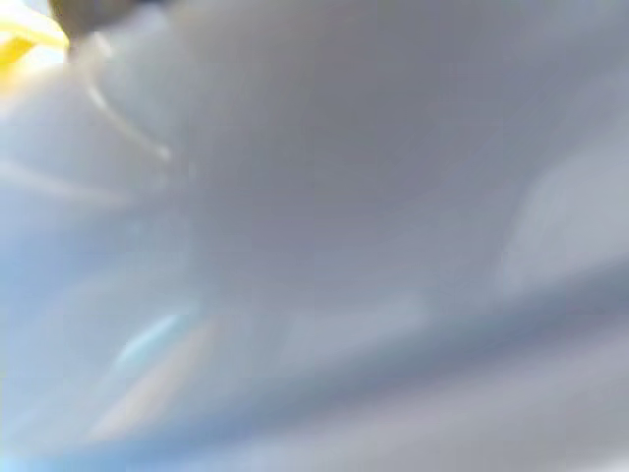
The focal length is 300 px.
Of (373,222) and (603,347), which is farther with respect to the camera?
(373,222)

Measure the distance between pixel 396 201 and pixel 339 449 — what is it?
0.11 meters

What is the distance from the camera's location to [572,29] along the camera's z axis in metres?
0.16

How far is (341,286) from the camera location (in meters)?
0.17

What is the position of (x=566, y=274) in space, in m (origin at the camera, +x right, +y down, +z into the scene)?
(0.105, 0.012, 0.122)

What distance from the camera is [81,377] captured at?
0.479ft

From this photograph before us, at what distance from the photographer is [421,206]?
0.470 ft

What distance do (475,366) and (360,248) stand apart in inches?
3.00

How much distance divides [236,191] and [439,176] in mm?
114

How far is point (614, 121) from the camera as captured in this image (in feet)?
0.43

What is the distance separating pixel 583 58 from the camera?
0.16 meters

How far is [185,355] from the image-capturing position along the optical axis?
12.7cm

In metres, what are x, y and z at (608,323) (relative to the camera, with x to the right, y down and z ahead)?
(0.093, 0.024, 0.092)

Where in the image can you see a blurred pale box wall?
(314, 237)

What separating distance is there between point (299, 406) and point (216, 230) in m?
0.10

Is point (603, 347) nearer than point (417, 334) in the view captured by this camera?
Yes

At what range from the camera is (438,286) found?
145mm
